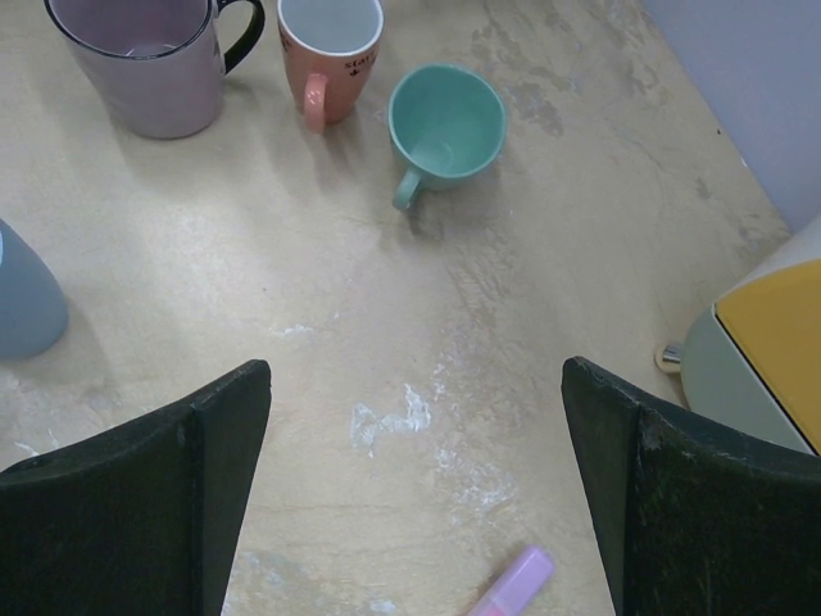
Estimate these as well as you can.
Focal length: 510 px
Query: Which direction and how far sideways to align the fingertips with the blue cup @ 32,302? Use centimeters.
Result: 20.1 cm to the left.
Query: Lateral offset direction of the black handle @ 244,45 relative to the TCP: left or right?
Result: The black handle @ 244,45? left.
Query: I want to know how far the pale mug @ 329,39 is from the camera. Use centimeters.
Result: Estimated at 35.7 cm.
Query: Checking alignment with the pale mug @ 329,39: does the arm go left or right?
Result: Pretty sure it's left.
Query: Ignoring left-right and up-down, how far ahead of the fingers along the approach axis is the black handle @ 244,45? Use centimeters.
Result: 29.8 cm along the approach axis.
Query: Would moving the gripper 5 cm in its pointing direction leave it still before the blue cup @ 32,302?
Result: Yes
